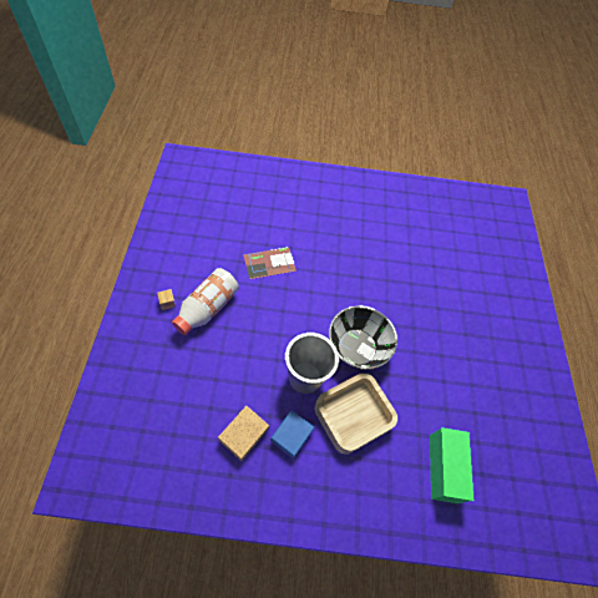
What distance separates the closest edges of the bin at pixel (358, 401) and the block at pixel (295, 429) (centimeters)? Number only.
1.7
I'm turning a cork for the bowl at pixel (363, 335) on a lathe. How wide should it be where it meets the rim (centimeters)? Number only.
10.2
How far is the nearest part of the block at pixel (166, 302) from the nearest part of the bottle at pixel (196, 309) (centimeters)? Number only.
1.8
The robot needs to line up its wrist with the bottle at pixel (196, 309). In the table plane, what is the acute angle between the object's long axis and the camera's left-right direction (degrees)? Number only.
54
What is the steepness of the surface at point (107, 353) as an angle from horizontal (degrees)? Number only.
0
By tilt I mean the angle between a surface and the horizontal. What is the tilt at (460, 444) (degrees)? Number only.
0
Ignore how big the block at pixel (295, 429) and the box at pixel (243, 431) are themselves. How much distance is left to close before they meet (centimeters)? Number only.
1.2
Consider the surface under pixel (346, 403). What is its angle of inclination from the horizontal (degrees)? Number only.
0
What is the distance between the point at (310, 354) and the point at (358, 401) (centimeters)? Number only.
10.1
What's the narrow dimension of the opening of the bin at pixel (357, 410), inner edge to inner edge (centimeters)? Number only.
7.5
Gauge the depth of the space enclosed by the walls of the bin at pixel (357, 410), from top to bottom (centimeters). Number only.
2.2
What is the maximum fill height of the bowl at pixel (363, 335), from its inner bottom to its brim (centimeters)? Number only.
4.2
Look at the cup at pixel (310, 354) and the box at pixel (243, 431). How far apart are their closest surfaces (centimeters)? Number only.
6.9
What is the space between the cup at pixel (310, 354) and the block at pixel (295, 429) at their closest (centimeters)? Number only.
3.3
